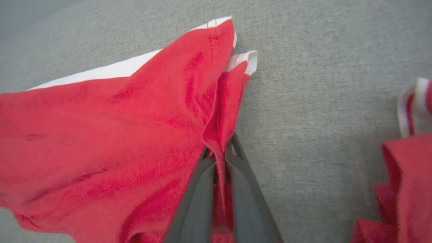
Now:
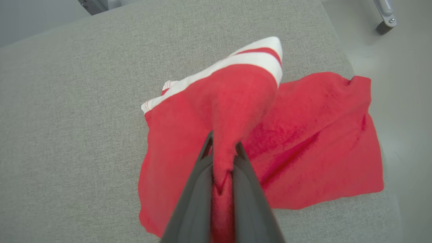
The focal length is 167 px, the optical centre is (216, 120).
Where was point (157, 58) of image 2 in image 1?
[274, 21]
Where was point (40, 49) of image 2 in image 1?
[95, 8]
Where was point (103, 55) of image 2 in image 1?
[181, 14]
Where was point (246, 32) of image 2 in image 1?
out of view
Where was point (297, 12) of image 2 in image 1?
out of view
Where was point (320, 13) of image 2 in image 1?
out of view
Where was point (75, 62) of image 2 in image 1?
[139, 26]
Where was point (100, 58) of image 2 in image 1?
[175, 19]
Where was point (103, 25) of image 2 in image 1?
out of view
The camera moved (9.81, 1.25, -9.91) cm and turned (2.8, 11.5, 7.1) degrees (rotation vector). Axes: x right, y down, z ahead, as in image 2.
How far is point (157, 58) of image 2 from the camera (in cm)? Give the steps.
In image 1: (274, 21)
Lens distortion: small
Corrected for the turn = (274, 21) rotated by (-2.8, -11.5, -7.1) degrees = (226, 31)
Parallax in x = 226 - 157 = 69 px
Pixels from centre = 226 - 216 = 10 px
Depth = (focal length · move right - pixels from centre · move ahead) / parallax = (167 · 9.81 - 10 · (-9.91)) / 69 = (1638.27 - (-99.1)) / 69 = 1737.37 / 69 = 25.2 cm
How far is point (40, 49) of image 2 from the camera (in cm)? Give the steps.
In image 1: (95, 8)
Lens distortion: too large to triangulate
Depth ≈ 27.6 cm
